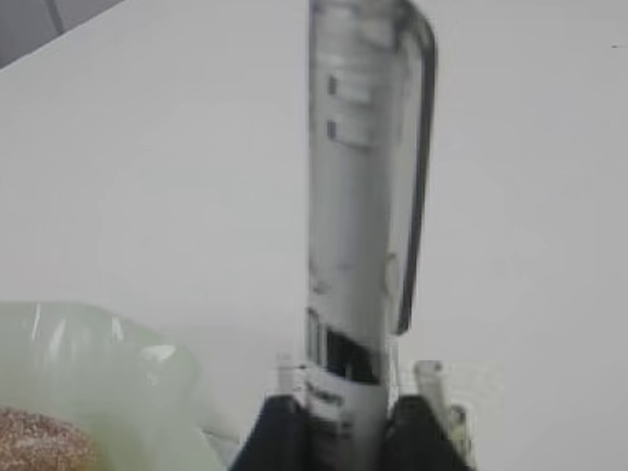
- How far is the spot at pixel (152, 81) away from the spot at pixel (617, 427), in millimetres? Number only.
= 526
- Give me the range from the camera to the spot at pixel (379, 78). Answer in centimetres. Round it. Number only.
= 9
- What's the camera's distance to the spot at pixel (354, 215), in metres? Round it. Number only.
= 0.10
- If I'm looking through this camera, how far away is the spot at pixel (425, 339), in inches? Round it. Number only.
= 15
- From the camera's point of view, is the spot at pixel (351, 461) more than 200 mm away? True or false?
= False.
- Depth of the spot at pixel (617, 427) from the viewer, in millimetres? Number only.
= 318
